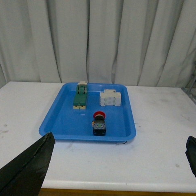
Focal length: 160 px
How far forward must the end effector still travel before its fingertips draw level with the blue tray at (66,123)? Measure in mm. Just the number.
328
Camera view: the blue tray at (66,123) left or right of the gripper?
left
